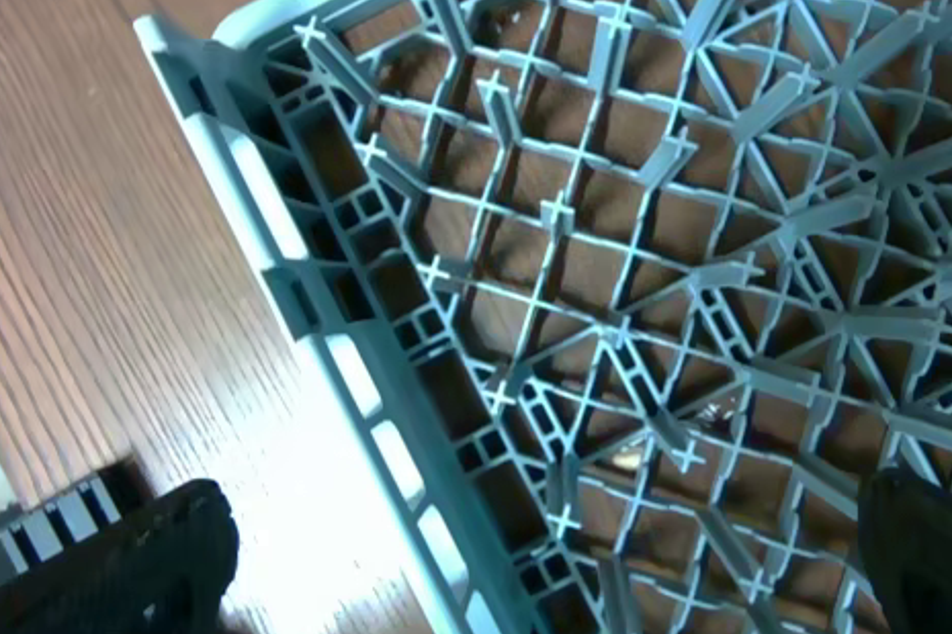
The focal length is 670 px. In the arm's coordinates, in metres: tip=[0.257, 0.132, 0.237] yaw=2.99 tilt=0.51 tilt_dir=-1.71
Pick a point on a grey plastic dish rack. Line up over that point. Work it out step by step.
Grey plastic dish rack: at (285, 234)
Going straight down, the gripper lands at: (534, 374)
Offset right in the image ≈ -0.100 m
Offset up in the image ≈ 0.060 m
Image right, in the arm's axes = (cos(yaw), sin(yaw)) = (cos(2.99), sin(2.99)) = (-0.989, 0.151)
Image up, in the arm's axes = (-sin(yaw), cos(yaw)) = (-0.151, -0.989)
Move = offset right × image right + offset up × image up = -0.100 × (-0.989, 0.151) + 0.060 × (-0.151, -0.989) = (0.090, -0.074) m
Target = tip + move = (0.257, 0.132) + (0.090, -0.074) = (0.347, 0.058) m
Length of the move = √(0.090² + (-0.074)²) = 0.117 m
Lined up before the move (within 0.02 m)? 0.117 ≥ 0.02, so no
